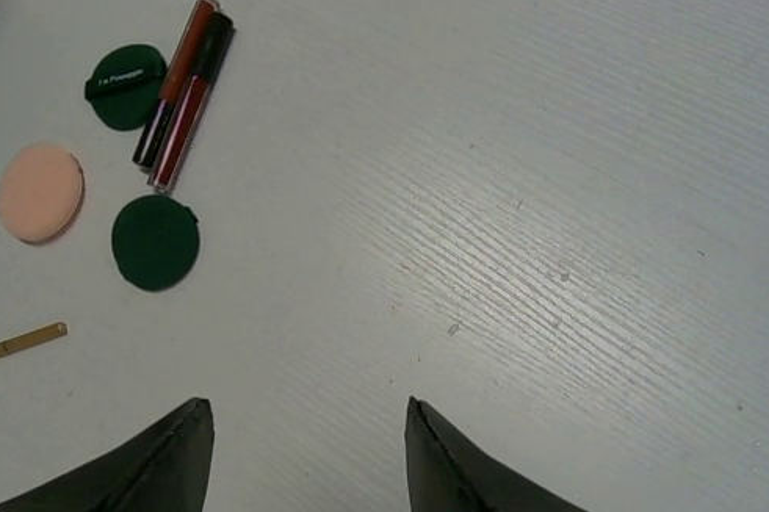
Input: Ignoring the half of the frame that the dark green disc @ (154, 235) is missing from, which half remains to look at, left or right?
A) right
B) left
Output: B)
Input: Is the dark green disc's pixel x-coordinate less than half the image width?
A) yes
B) no
Output: A)
